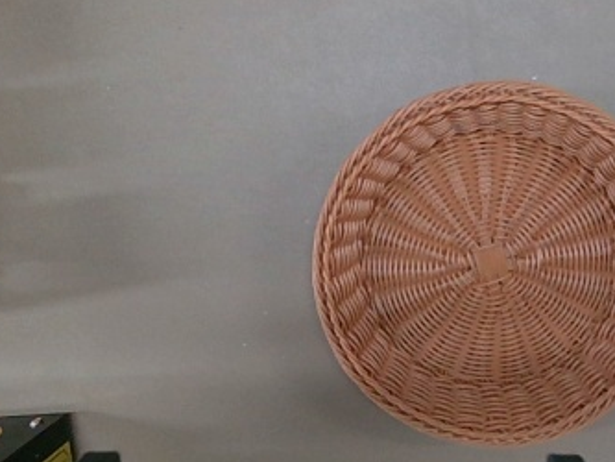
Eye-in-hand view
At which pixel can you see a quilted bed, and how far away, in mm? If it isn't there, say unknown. unknown
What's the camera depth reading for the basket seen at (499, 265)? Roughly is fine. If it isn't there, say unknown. The estimated depth of the basket seen at (499, 265) from the camera is 594 mm.
